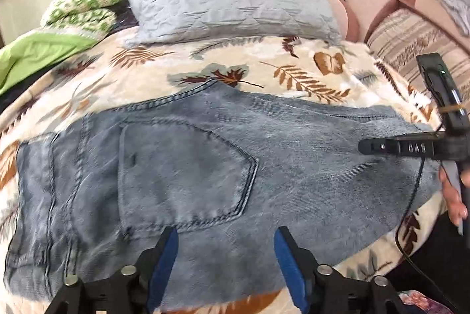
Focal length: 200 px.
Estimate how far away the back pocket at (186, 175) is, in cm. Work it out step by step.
Actual span: about 12.8 cm
Endpoints: (118, 174), (254, 177)
Apparent span = sqrt((254 - 118)^2 + (177 - 174)^2) = 136 px
Depth = focal length * actual span / apparent span = 200 * 12.8 / 136 = 18.8 cm
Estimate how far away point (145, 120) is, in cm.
19.0
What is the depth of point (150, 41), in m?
0.379
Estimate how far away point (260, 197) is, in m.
0.182
